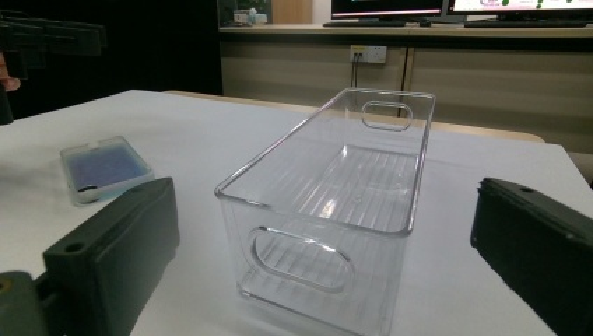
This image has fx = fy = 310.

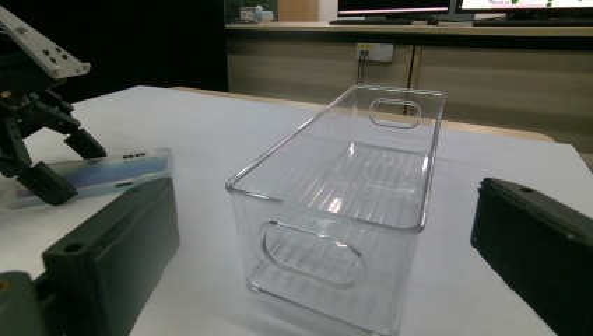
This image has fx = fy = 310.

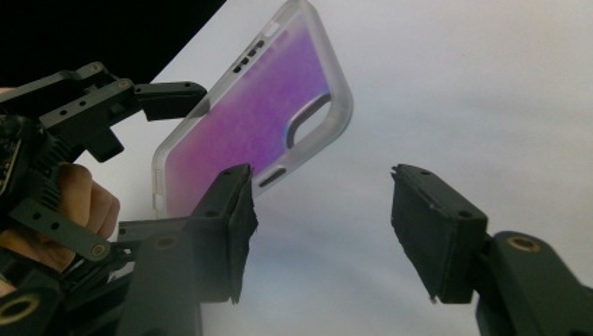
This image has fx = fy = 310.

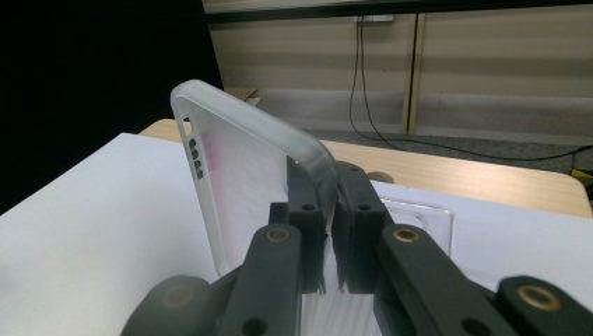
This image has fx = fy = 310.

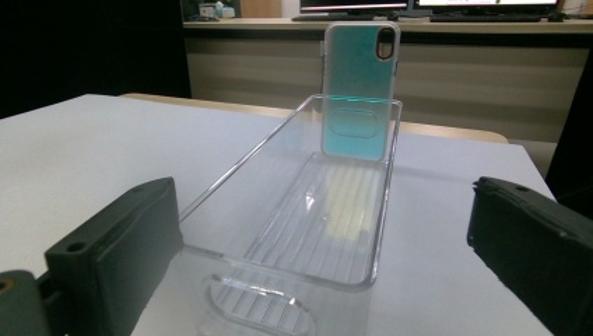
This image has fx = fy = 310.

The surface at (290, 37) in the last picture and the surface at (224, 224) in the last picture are 1.080 m apart.
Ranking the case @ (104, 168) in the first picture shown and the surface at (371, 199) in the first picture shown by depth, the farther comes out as the case @ (104, 168) in the first picture shown.
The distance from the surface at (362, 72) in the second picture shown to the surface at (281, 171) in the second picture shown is 1.421 m.
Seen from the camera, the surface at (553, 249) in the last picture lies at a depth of 0.066 m.
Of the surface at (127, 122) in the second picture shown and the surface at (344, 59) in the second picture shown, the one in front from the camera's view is the surface at (127, 122) in the second picture shown.
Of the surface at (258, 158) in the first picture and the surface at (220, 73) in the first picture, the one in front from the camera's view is the surface at (258, 158) in the first picture.
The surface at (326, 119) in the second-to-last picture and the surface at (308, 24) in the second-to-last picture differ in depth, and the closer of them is the surface at (308, 24) in the second-to-last picture.
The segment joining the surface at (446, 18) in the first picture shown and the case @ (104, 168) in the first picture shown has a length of 1.724 m.
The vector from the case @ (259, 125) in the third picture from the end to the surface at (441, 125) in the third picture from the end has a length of 0.147 m.
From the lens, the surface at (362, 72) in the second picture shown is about 1.510 m away.
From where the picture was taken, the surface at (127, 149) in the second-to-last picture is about 0.596 m away.
